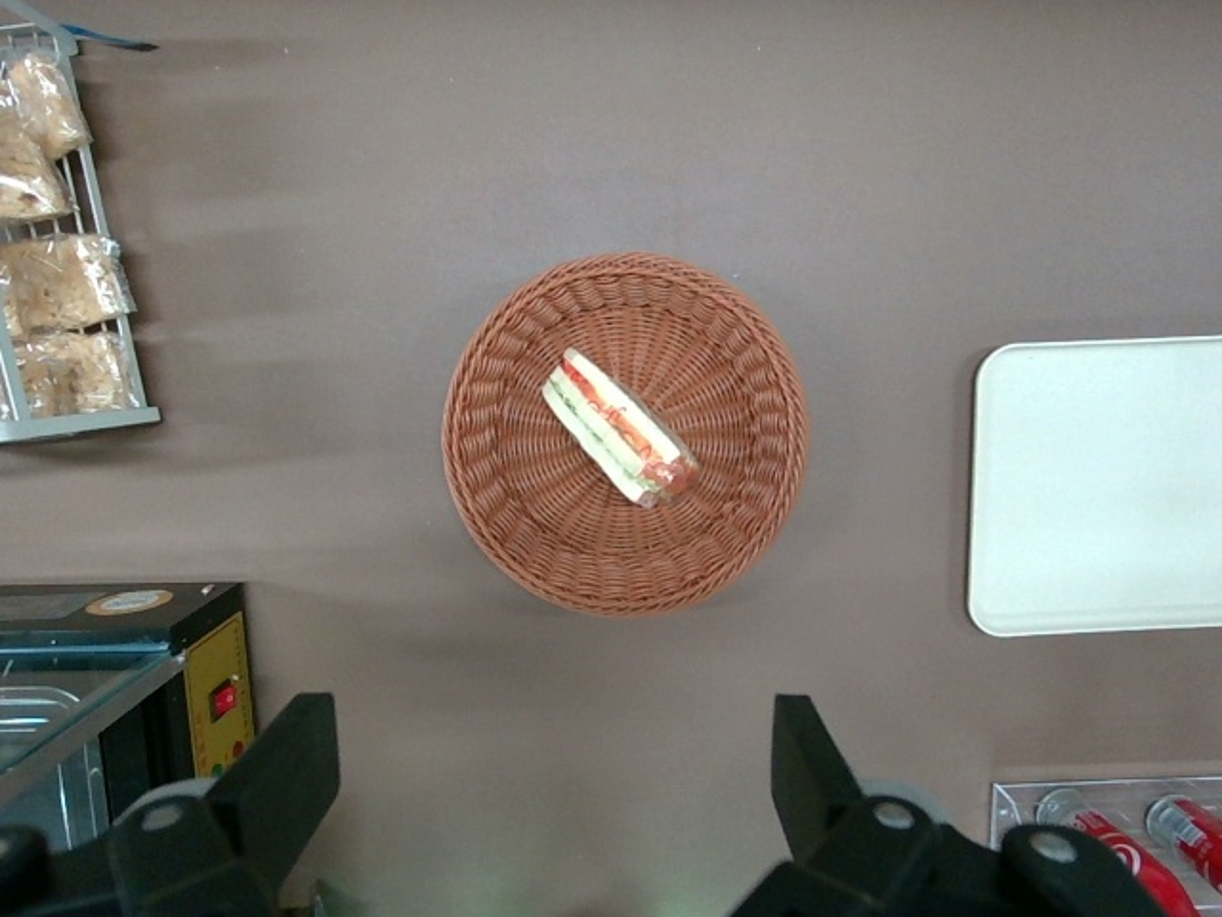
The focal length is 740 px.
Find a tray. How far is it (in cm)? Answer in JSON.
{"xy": [1096, 463], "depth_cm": 63.4}
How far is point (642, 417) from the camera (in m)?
0.55
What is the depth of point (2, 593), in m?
0.52
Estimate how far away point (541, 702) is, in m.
0.66
